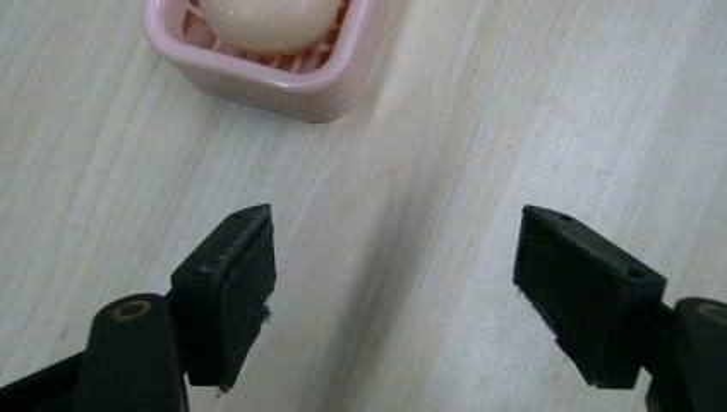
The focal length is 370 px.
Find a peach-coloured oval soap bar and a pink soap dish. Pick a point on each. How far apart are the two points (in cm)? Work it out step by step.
Peach-coloured oval soap bar: pixel (273, 28), depth ~ 13.1 cm
Pink soap dish: pixel (306, 84), depth ~ 13.4 cm
Gap in the image plane ~ 2.2 cm
Depth gap = 13.4 - 13.1 = 0.3 cm
Straight-line distance = sqrt(gap in the image plane**2 + depth gap**2) = sqrt(2.2**2 + 0.3**2) = 2.2 cm
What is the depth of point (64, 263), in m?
0.169
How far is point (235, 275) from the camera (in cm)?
7.3
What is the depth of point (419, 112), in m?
0.165
